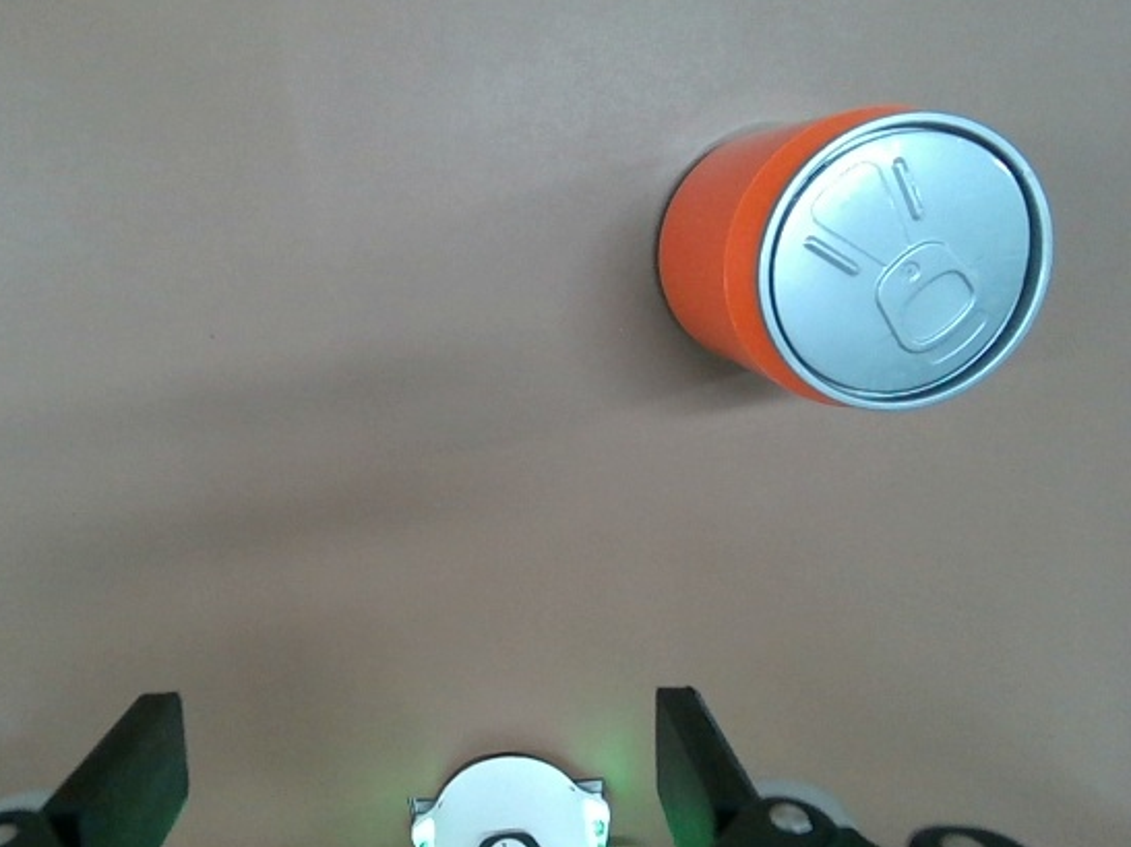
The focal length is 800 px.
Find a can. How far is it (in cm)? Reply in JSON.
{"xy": [852, 253], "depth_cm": 44.0}
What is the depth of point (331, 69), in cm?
60.2
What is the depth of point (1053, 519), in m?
0.700
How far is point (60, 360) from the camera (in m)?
0.654
